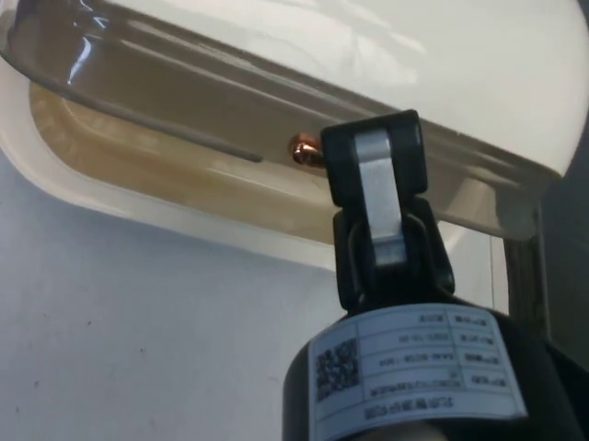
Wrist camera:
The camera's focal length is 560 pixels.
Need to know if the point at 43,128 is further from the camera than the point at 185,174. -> no
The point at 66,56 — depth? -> roughly 24.0 cm
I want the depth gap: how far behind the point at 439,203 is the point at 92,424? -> roughly 25.7 cm
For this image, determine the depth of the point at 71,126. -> roughly 45.2 cm
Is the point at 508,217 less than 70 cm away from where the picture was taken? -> yes
